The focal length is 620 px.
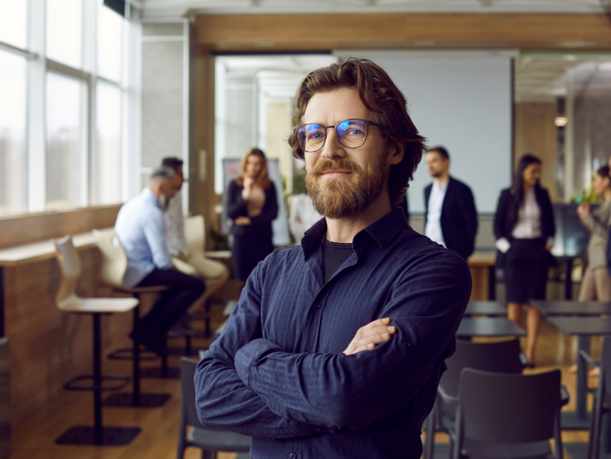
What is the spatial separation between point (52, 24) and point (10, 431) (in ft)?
11.1

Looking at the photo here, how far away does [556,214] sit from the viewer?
656cm

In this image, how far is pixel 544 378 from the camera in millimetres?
2251

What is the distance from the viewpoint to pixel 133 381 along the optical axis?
467cm

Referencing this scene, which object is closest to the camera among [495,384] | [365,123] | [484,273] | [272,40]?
[365,123]

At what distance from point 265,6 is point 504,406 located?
6000 mm

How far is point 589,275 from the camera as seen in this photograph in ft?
18.4

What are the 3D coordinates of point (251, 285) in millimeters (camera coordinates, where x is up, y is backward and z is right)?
(-124, -1363, -119)

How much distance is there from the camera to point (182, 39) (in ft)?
23.8

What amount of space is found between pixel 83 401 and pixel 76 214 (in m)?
1.69

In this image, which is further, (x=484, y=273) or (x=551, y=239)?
(x=484, y=273)

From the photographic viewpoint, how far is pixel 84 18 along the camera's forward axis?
5.86 m

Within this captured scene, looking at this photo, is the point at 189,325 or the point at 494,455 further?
the point at 189,325

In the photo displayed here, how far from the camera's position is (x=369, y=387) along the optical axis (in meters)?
1.07

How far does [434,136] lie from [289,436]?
270 inches

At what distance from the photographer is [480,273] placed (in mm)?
6050

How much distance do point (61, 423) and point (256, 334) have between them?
3244 mm

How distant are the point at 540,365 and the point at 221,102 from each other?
5310 mm

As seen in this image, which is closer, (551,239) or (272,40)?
(551,239)

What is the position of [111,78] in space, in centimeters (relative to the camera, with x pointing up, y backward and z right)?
(163, -671, -210)

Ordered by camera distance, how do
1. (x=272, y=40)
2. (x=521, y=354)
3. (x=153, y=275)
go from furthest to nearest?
(x=272, y=40) → (x=153, y=275) → (x=521, y=354)

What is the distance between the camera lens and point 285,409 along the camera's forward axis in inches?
44.4

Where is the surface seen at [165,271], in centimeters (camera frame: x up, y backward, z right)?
(-32, -479, -108)
